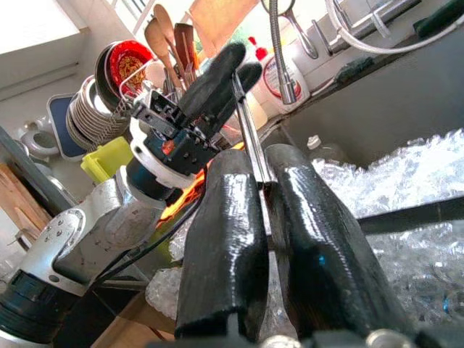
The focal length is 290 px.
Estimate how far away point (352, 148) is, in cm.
60.1
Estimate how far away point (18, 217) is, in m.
0.477
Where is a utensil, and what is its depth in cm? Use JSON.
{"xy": [154, 34], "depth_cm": 66.3}
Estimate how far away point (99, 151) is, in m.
0.593
